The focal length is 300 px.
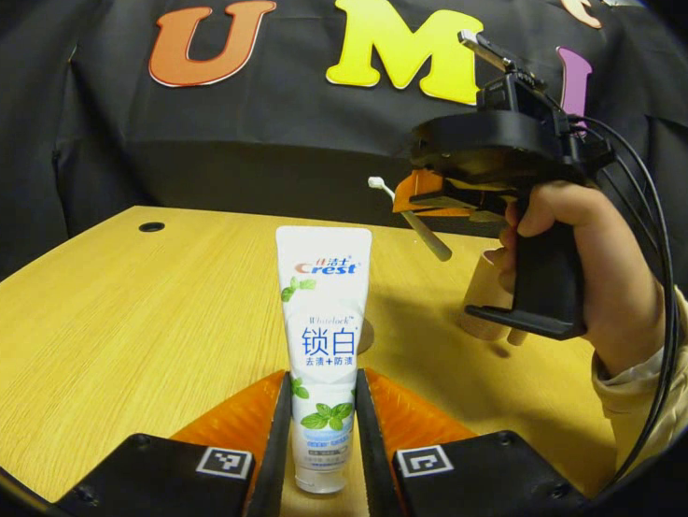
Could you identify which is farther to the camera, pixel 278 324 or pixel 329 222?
pixel 329 222

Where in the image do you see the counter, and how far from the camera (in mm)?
(124, 321), 231 mm

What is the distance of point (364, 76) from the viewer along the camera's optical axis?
1.632 ft

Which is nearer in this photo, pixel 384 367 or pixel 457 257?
pixel 384 367

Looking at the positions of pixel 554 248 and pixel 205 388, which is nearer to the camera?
pixel 554 248

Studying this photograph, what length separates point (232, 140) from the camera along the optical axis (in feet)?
1.701

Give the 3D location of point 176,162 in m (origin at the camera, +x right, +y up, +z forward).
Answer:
(-0.344, 0.228, 0.521)

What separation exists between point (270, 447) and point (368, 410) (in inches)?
1.69

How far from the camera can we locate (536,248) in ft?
0.438

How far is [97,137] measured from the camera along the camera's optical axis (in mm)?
446

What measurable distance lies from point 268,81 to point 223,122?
131mm

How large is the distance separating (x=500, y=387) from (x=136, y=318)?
1.183ft

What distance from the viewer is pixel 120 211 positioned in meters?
0.548

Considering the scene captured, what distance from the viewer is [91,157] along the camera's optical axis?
0.463 meters

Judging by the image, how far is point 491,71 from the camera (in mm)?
483

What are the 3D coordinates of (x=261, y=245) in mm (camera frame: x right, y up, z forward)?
(-130, 23, 459)

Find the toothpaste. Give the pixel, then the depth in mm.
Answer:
(324,349), 117 mm

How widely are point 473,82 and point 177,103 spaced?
628 mm

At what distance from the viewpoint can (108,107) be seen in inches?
16.48
